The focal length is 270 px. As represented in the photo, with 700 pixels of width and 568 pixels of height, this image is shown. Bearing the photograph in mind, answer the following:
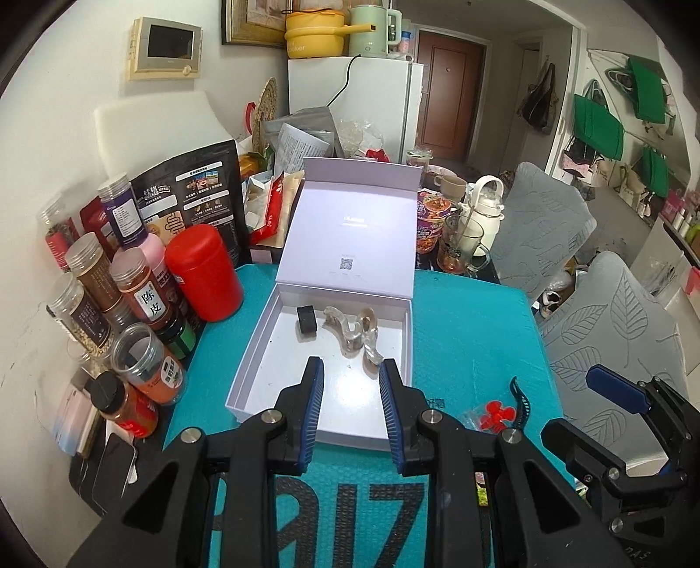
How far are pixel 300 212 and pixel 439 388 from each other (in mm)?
383

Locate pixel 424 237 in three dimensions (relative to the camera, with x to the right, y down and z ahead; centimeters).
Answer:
(16.6, -12.8, 56.2)

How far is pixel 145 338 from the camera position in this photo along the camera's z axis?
0.297m

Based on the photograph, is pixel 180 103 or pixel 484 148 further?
pixel 484 148

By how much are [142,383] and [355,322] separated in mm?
348

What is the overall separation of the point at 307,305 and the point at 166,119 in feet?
1.693

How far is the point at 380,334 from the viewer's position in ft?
1.419

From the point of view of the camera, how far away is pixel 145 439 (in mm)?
280

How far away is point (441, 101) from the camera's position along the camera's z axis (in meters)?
2.857

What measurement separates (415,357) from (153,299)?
15.94 inches

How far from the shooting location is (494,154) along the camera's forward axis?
102.86 inches

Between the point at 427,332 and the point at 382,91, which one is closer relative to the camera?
the point at 427,332

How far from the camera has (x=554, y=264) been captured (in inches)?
22.63

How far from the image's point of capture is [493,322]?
448mm

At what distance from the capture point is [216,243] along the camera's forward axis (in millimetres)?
376

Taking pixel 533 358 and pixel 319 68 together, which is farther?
pixel 319 68

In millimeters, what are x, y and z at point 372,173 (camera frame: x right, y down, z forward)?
(46, -229, 466)

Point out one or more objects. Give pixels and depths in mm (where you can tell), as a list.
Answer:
- white box (256,358): 373 mm
- black ring (306,319)
